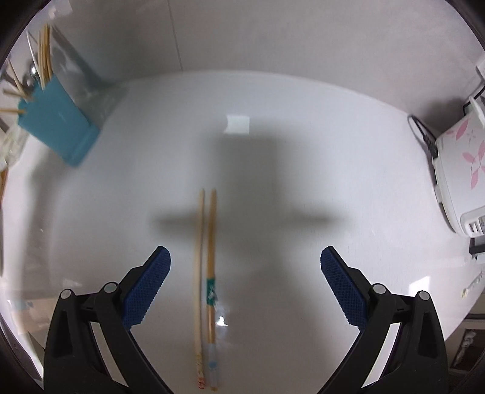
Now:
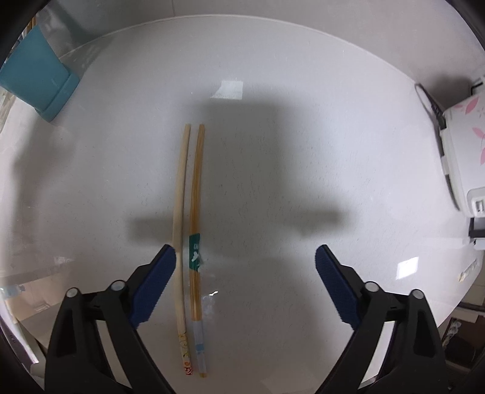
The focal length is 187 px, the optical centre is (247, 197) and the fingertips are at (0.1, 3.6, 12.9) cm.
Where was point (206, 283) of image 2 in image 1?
[220, 315]
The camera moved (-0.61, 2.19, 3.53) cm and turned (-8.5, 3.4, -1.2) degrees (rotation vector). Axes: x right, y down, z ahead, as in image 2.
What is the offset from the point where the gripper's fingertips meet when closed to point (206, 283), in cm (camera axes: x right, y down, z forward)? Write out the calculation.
Same point in image 1: (220, 315)
Lens distortion: too large to triangulate
Depth ≈ 13.3 cm
Right of the camera ≈ -3.2 cm
Down from the camera ≈ 6.8 cm
Offset = (right, down, depth) - fingertips = (-3.2, 6.8, 13.3) - (0.1, 3.6, 12.9) = (-3.3, 3.2, 0.4) cm
If I closed now, would that point be between the fingertips? no
